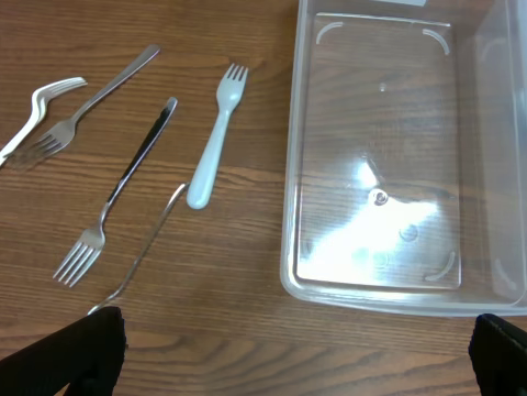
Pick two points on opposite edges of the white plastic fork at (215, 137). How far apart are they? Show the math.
Real span ≈ 16.1 cm
Endpoints: (193, 208), (238, 64)
Apparent span = sqrt((238 - 193)^2 + (208 - 64)^2) = 151 px
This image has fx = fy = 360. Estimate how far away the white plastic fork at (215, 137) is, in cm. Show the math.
Depth = focal length * real span / apparent span = 360 * 16.1 / 151 = 38.4 cm
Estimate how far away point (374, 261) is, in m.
0.341
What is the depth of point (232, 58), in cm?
38.3
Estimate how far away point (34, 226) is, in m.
0.335
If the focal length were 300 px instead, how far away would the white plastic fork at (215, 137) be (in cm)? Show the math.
Depth = focal length * real span / apparent span = 300 * 16.1 / 151 = 32.0 cm
